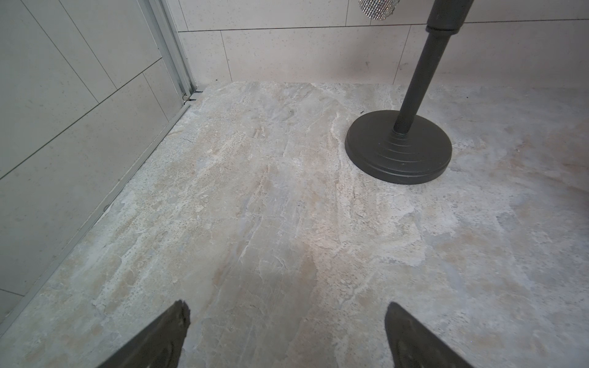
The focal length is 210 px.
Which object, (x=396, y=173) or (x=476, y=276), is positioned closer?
(x=476, y=276)

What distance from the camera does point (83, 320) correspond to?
6.16 inches

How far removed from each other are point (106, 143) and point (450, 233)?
398 millimetres

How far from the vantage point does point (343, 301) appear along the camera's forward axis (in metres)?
0.15

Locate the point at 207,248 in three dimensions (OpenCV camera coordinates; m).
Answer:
(-0.072, 0.048, 0.186)

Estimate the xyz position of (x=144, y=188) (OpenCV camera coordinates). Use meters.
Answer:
(-0.166, -0.003, 0.240)

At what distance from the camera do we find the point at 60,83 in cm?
21.9

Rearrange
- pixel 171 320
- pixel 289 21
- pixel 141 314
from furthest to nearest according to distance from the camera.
pixel 289 21 → pixel 141 314 → pixel 171 320

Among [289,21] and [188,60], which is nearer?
[289,21]

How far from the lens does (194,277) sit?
17.0 cm

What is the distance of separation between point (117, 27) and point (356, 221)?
374mm

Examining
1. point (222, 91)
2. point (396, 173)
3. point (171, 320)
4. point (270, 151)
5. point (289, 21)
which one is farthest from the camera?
point (222, 91)

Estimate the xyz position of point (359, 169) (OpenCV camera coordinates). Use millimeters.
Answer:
(81, -22, 232)

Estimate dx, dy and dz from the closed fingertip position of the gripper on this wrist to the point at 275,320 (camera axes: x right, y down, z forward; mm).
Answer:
(-9, 37, 53)

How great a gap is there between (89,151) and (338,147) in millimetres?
303

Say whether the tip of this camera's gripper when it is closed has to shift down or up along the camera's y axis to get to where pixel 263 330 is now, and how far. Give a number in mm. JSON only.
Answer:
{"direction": "down", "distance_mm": 41}

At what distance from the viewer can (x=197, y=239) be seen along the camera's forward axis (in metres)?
0.19

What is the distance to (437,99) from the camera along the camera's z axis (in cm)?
30.7

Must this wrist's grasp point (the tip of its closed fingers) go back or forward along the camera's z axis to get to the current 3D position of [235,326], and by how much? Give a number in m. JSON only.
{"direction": "forward", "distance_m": 0.052}

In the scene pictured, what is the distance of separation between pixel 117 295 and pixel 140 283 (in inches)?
0.69

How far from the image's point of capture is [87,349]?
0.474ft

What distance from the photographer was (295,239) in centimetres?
18.5

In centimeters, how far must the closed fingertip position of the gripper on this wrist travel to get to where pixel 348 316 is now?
7.5

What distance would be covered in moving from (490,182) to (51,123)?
0.46m

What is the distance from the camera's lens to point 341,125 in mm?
282

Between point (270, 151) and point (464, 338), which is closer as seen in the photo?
point (464, 338)

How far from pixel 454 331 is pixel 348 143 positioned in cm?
18.0
